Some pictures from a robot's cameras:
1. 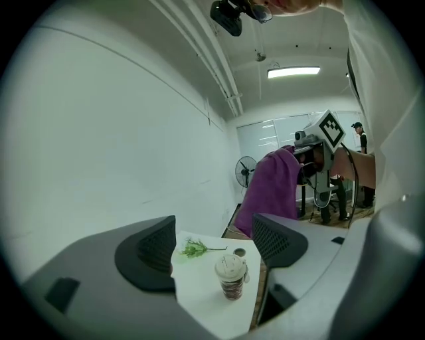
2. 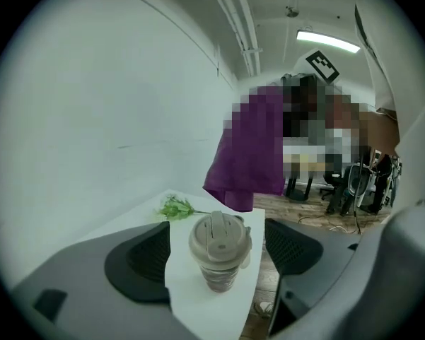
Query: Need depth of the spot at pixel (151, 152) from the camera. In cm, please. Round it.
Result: 60 centimetres
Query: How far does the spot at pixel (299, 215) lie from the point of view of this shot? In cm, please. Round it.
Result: 113 centimetres
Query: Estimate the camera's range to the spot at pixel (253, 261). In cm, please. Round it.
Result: 23 centimetres
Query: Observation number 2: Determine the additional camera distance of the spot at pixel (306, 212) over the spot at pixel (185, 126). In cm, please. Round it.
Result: 31 centimetres
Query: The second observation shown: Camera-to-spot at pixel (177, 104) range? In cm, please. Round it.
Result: 72 centimetres
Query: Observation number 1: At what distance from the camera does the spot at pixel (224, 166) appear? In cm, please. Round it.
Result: 205 centimetres
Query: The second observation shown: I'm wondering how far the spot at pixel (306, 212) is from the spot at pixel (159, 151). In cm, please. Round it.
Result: 190 centimetres
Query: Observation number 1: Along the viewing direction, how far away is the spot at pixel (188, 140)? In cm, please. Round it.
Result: 111 centimetres
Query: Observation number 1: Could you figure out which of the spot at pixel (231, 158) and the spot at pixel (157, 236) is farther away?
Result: The spot at pixel (231, 158)
